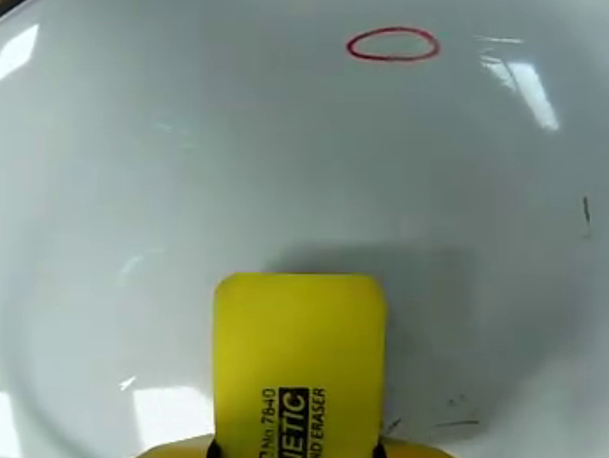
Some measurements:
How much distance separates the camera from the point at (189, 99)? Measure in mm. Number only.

153

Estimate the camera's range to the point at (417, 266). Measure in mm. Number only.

129

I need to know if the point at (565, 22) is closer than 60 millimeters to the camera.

no

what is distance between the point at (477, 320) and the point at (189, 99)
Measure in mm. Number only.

148

